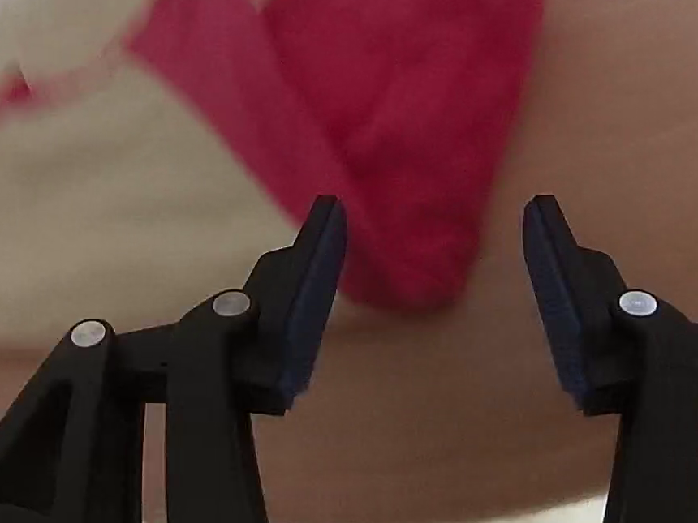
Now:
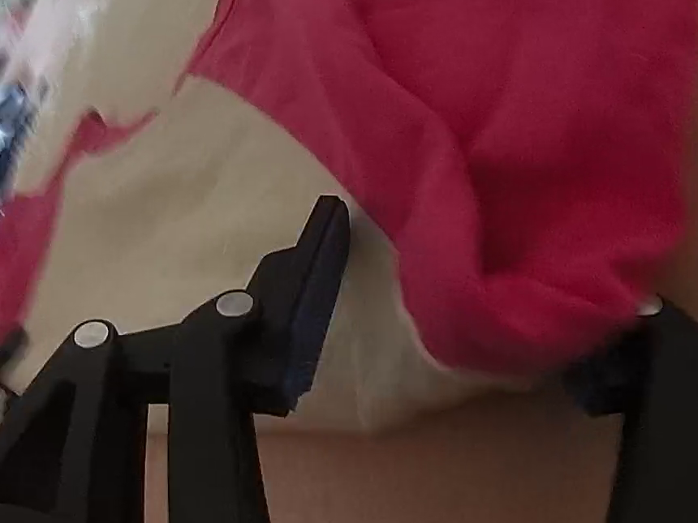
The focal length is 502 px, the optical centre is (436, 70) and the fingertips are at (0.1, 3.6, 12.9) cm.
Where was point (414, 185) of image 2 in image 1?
[306, 179]
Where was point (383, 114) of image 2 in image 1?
[284, 118]
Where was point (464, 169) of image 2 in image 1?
[343, 173]
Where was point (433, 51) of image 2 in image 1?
[325, 74]
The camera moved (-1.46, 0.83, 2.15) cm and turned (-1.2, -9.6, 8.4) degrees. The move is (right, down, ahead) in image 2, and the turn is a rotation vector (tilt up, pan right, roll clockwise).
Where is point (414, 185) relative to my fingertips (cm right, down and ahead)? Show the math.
Match in image 1: (306, 179)
Lens distortion: too large to triangulate
Depth ≈ 11.7 cm
Right of the camera = (x − centre x) × depth / focal length = (414 − 436) × 11.7 / 502 = -0.5 cm
Down from the camera = (y − centre y) × depth / focal length = (185 − 70) × 11.7 / 502 = 2.7 cm
Offset = (right, down, depth) − fingertips = (-0.5, 2.7, 11.7) − (0.1, 3.6, 12.9) = (-0.6, -0.9, -1.2) cm
Between the fingers? maybe
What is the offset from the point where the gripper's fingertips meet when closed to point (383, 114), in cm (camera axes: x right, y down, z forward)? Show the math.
Match in image 1: (284, 118)
Lens distortion: too large to triangulate
Depth ≈ 13.2 cm
Right of the camera = (x − centre x) × depth / focal length = (383 − 436) × 13.2 / 502 = -1.4 cm
Down from the camera = (y − centre y) × depth / focal length = (114 − 70) × 13.2 / 502 = 1.2 cm
Offset = (right, down, depth) − fingertips = (-1.4, 1.2, 13.2) − (0.1, 3.6, 12.9) = (-1.5, -2.4, 0.3) cm
Between the fingers? no
